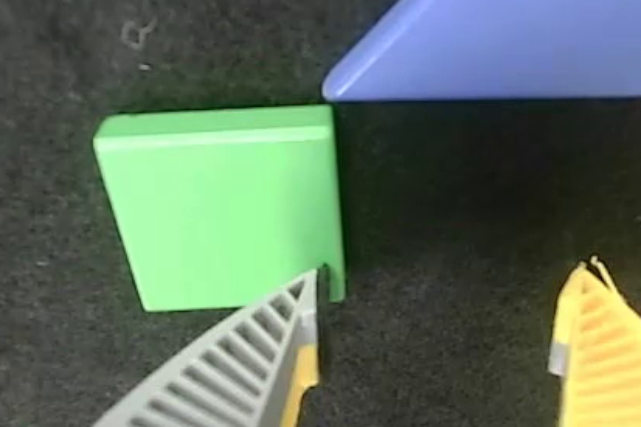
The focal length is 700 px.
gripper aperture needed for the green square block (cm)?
approx. 3.5 centimetres

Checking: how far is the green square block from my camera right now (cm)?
approx. 11.0 centimetres

